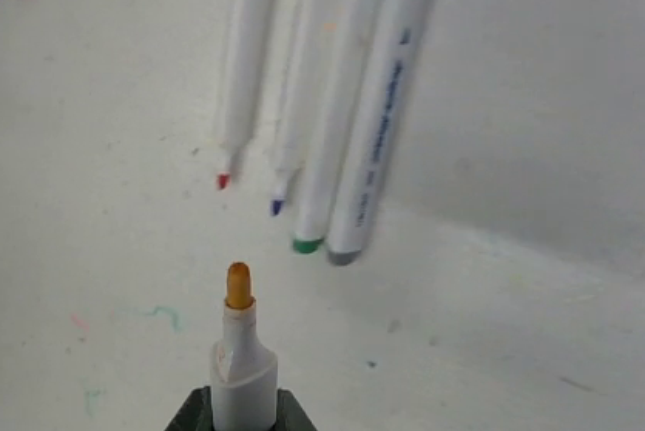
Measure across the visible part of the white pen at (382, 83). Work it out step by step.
Actual size ~ 1.4 cm
Edges: (363, 79), (408, 90)
Size in pixels = sqrt((408 - 363)**2 + (90 - 79)**2) = 46 px
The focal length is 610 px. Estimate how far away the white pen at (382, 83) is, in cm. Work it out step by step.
Depth = focal length * actual size / size in pixels = 610 * 1.4 / 46 = 18.6 cm
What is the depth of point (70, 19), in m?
0.239
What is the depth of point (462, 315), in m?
0.210
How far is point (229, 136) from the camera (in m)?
0.215
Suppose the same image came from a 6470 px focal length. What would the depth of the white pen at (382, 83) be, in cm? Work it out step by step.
Depth = focal length * actual size / size in pixels = 6470 * 1.4 / 46 = 196.9 cm
